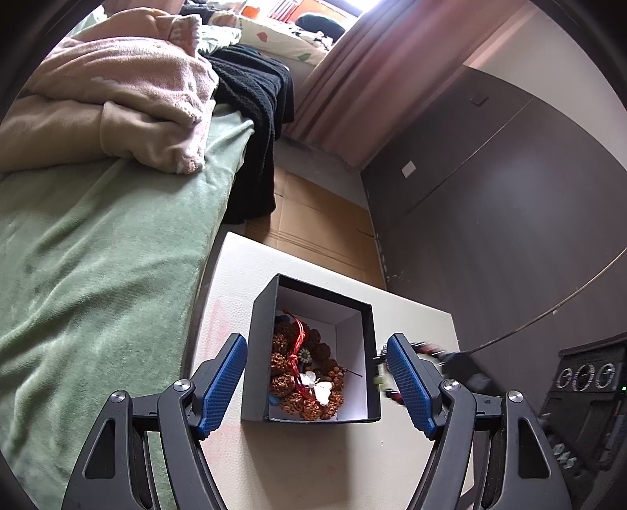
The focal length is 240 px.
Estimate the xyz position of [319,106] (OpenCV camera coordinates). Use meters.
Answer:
(0.024, -0.947, 1.139)

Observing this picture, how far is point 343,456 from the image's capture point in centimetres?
18.6

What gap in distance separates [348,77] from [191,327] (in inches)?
55.46

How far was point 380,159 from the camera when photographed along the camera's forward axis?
56.73 inches

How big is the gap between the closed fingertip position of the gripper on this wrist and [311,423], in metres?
0.066

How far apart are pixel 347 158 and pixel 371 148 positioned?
17.4 cm

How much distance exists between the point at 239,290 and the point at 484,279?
78.1 centimetres

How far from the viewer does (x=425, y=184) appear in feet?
3.397

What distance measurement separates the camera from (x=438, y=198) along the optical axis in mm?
949

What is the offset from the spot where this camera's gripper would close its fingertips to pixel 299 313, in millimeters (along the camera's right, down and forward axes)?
(-16, 6, 111)

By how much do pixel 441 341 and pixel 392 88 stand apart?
1.377 meters

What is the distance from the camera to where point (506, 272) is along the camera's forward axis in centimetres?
59.9

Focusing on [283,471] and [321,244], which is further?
[321,244]

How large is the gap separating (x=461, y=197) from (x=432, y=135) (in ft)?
1.617

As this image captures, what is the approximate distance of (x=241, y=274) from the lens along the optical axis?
237 millimetres

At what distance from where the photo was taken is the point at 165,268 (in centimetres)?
19.7

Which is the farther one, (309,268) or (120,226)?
(309,268)

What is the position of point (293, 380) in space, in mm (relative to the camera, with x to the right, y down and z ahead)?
(-16, 80, 166)

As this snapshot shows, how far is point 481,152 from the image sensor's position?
29.96 inches

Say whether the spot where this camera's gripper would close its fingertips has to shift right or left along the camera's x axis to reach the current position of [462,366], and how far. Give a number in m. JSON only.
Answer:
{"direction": "right", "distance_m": 0.083}

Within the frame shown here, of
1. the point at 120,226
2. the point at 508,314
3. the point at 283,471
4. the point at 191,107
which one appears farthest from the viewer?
the point at 508,314

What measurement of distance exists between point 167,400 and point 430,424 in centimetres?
8.9

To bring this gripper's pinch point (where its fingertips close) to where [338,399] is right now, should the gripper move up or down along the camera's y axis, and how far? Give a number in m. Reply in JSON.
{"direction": "down", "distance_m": 0.075}

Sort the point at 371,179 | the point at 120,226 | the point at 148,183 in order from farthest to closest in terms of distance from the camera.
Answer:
the point at 371,179 → the point at 148,183 → the point at 120,226

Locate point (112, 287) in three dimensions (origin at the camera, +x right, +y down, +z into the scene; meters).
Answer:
(-0.175, 0.013, 0.153)

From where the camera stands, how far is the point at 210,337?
0.186 m

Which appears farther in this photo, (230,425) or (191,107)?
(191,107)
